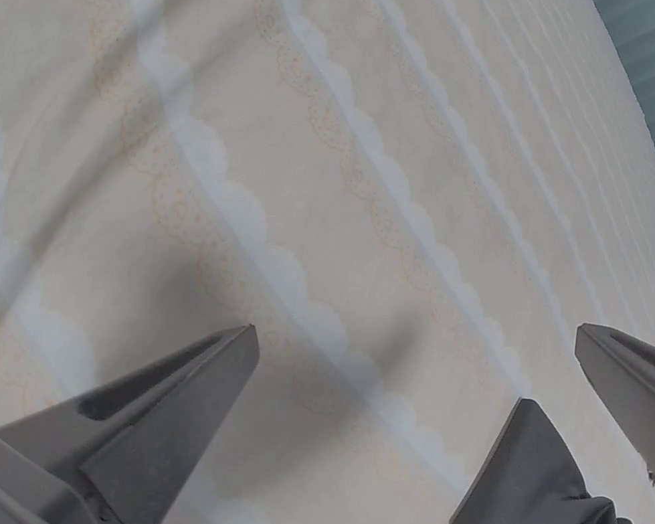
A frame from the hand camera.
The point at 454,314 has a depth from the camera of 19.1 centimetres.
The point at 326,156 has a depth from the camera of 15.6 centimetres.
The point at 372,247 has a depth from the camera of 16.6 centimetres.
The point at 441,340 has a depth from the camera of 18.5 centimetres.
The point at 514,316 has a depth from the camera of 22.1 centimetres.
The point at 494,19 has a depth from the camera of 25.4 centimetres.
